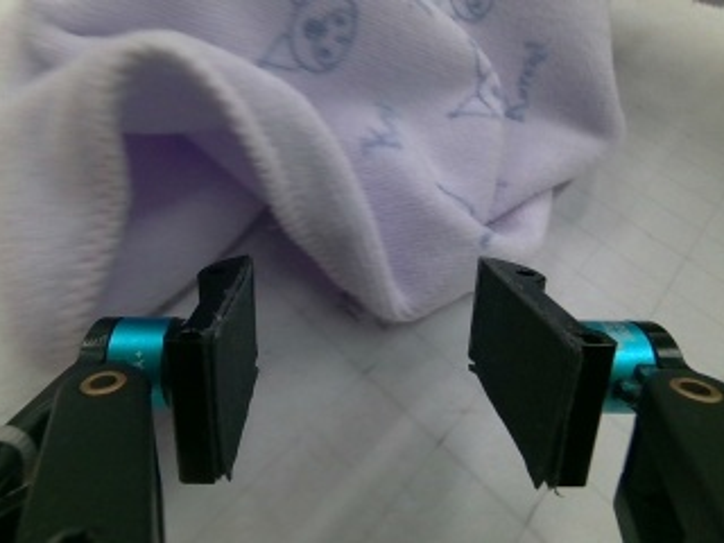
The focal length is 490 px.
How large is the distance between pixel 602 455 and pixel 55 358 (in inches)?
5.10

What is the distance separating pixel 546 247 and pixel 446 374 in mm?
64

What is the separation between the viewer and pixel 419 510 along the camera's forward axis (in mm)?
109

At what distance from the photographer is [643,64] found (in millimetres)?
269

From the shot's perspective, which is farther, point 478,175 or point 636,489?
point 478,175

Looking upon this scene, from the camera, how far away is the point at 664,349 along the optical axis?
0.261 ft

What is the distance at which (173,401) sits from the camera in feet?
0.227

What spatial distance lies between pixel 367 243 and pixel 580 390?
1.70 inches

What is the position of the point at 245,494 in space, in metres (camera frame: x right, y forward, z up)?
(-0.025, 0.101, -0.047)

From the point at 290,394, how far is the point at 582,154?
131 millimetres

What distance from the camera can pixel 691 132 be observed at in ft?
0.774

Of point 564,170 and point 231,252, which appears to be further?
point 564,170

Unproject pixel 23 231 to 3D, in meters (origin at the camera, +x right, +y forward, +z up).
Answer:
(-0.070, 0.095, 0.008)

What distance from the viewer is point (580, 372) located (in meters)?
0.070

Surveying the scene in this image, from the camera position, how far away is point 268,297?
0.430 feet

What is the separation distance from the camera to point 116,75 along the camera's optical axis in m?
0.073

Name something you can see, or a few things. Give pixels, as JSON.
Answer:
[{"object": "cloth", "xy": [324, 136]}]

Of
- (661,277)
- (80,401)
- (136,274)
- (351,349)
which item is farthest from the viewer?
(661,277)
